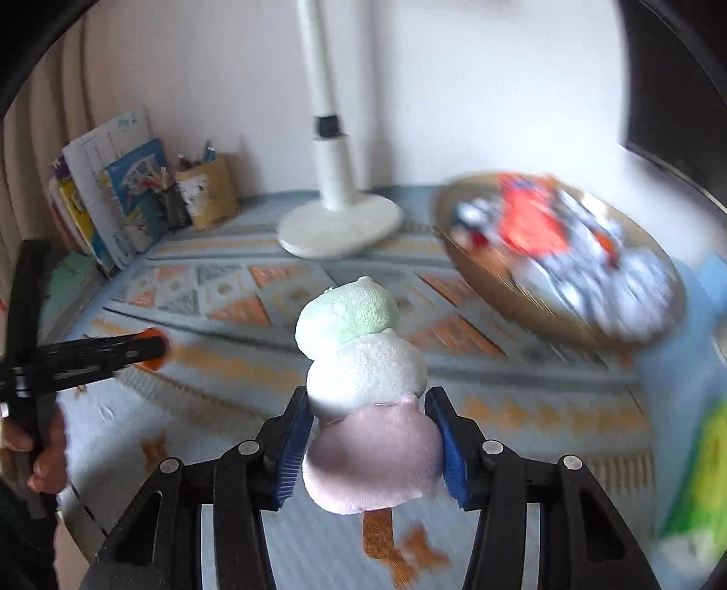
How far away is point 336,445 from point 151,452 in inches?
6.85

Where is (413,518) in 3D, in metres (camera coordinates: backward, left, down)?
(-0.115, -0.027, 0.107)

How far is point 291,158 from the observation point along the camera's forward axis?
0.407 metres

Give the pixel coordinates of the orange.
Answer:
[153,364]

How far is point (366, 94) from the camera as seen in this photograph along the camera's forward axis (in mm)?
295

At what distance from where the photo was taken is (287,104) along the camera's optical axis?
33.4 centimetres

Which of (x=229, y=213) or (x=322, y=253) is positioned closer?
(x=322, y=253)

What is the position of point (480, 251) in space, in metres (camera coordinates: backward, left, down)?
(-0.198, -0.091, -0.048)

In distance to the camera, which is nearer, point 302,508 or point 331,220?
point 302,508

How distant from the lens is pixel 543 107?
8.73 inches

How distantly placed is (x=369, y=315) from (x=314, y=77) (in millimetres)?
301

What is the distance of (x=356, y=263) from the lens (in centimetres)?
29.1

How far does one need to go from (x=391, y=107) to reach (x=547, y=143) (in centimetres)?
21.5

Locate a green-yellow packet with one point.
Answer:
[700, 480]

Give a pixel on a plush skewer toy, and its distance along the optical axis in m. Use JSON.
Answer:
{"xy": [363, 390], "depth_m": 0.104}

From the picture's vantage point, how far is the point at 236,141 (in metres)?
0.400

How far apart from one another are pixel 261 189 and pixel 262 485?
0.515 m

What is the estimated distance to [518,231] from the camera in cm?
18.5

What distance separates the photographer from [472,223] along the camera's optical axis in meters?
0.224

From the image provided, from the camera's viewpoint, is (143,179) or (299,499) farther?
(143,179)
